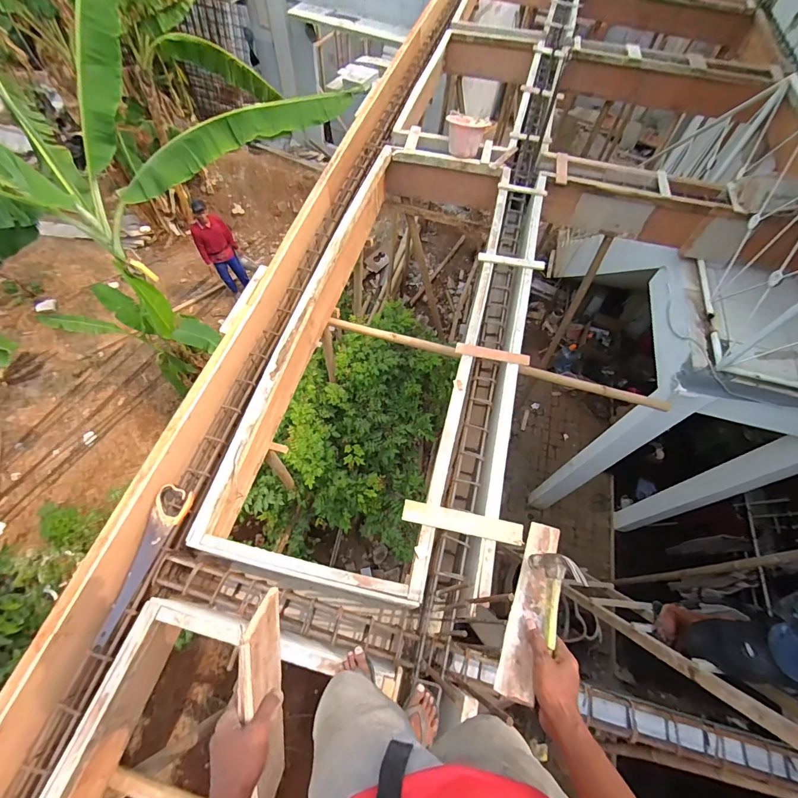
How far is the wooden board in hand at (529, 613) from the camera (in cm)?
69.4
